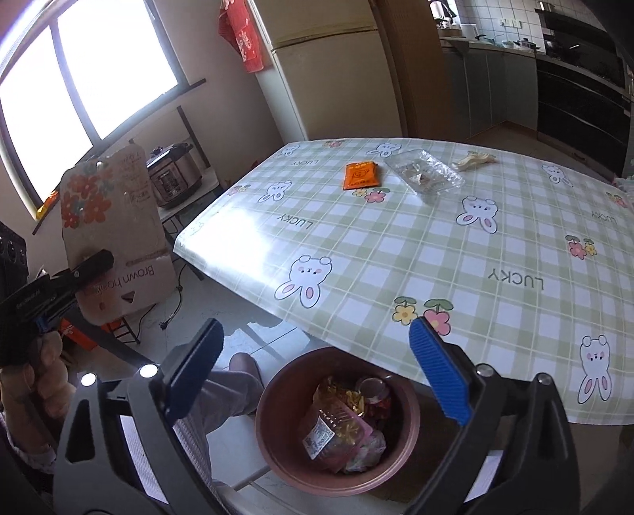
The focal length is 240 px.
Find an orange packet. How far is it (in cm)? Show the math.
Pixel: (361, 175)
Opposite edges: (344, 177), (379, 172)
Size in the image = √((379 − 344)² + (177 − 172)²) = 35 px
Actual size ≈ 8.0 cm
Depth = focal length × actual size / size in the image = 240 × 8.0 / 35 = 54.9 cm
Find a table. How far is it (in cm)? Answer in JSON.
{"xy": [436, 258], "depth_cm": 32.3}
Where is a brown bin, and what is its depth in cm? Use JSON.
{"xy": [277, 448], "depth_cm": 31.1}
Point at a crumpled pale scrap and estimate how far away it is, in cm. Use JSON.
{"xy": [474, 161], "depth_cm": 44.3}
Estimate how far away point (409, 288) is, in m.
0.306
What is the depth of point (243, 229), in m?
0.530
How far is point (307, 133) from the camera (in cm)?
86.0
